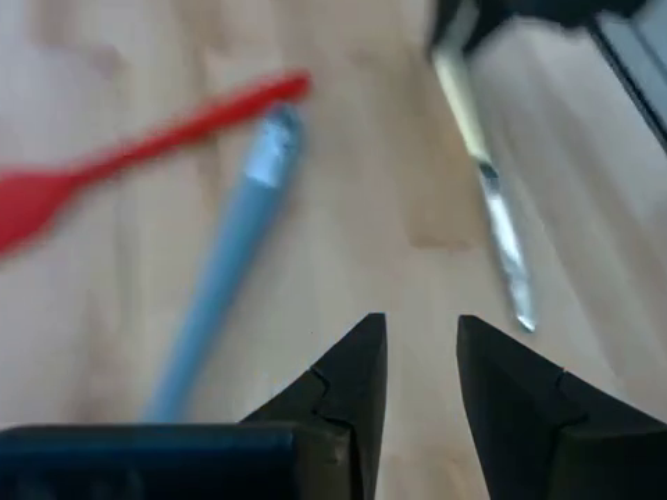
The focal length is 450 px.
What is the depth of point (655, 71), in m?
0.392
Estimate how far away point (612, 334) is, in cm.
24.6
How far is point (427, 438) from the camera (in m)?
0.193
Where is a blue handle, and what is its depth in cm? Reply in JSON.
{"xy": [254, 202], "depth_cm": 20.8}
